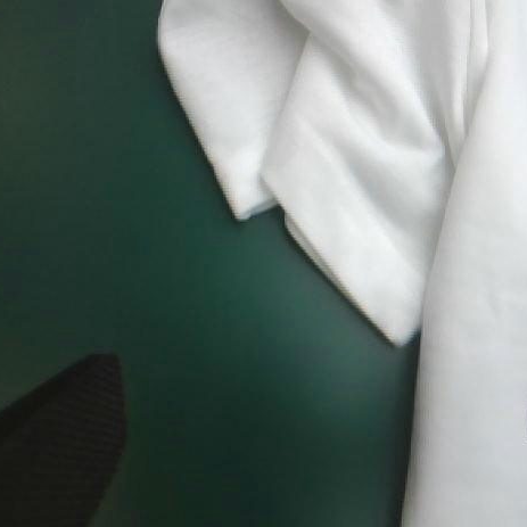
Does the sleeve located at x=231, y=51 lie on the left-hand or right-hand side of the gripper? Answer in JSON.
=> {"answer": "left"}
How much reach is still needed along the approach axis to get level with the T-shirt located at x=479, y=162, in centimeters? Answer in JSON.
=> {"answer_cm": 11.1}
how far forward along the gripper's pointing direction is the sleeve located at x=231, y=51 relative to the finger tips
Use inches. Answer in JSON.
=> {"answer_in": 5.0}
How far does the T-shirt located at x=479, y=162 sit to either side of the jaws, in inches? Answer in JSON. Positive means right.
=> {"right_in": 2.3}
